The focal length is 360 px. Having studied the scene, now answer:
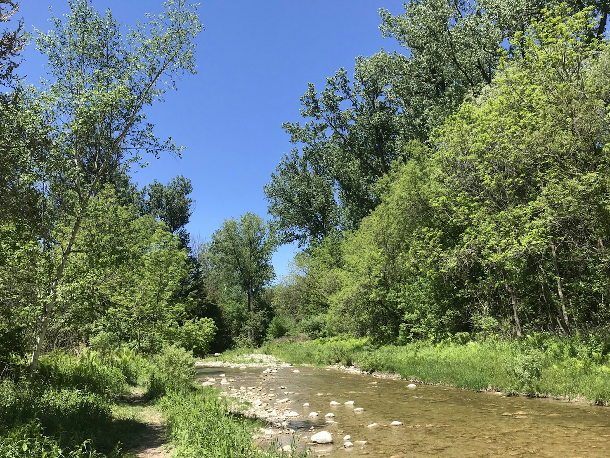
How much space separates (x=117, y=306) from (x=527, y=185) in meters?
18.5

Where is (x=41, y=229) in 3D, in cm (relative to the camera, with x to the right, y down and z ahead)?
(-747, 0, 1034)

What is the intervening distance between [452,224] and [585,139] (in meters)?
7.91

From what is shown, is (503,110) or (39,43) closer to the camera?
(39,43)

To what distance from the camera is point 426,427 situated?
9438 millimetres

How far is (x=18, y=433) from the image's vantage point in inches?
213

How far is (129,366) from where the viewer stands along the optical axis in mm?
16812

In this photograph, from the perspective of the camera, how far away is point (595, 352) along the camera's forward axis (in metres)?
11.8

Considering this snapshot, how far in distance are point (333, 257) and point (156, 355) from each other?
83.4 feet

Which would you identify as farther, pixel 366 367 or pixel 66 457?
pixel 366 367

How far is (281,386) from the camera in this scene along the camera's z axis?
17.8m

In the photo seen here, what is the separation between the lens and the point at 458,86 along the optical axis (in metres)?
25.6

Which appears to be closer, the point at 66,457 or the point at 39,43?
the point at 66,457

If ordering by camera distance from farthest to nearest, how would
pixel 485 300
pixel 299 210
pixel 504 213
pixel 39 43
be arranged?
pixel 299 210, pixel 485 300, pixel 504 213, pixel 39 43

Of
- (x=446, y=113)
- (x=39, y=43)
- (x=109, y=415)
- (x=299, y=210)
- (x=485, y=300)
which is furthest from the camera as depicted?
(x=299, y=210)

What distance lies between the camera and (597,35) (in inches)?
611

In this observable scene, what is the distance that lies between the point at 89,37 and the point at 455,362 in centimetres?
1883

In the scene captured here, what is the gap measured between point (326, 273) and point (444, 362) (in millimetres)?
20419

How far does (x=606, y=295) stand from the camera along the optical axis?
13.6 m

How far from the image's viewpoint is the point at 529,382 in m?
12.0

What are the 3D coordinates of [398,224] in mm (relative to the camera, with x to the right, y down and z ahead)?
(5974, -283, 23203)

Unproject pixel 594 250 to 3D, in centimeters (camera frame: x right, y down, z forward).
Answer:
(1048, 79, 1320)

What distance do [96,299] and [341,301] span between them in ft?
56.3
